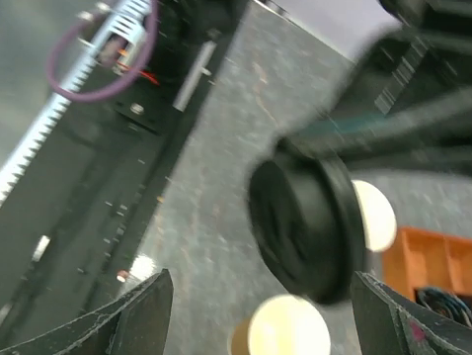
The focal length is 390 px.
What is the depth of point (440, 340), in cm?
8.4
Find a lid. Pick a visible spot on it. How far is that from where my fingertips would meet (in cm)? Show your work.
Where the fingertips would meet: pixel (260, 286), depth ≈ 14.9 cm
Lid: pixel (306, 228), depth ≈ 15.1 cm
Ahead = object depth − fingertip depth = 15.1 − 14.9 = 0.2 cm
Right of the fingertips ≈ 1.8 cm
Down from the fingertips ≈ -2.2 cm
Distance = √(ahead² + right² + down²) = √(0.2² + 1.8² + (-2.2)²) = 2.8 cm
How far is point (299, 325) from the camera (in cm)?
40.9
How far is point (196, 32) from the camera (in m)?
0.395
